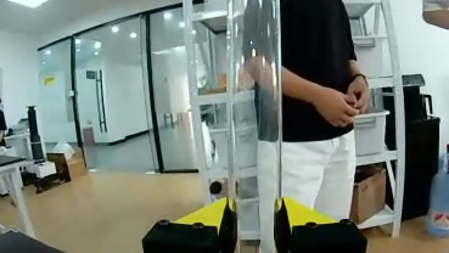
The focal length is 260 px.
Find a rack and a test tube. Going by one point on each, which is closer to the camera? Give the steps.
Rack: pixel (369, 41), depth ≈ 125.7 cm
Test tube: pixel (252, 0), depth ≈ 9.5 cm
Comparison: 9.5 < 125.7
Closer: test tube
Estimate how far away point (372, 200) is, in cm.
139.7
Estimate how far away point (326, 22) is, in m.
0.86
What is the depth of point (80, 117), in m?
3.59
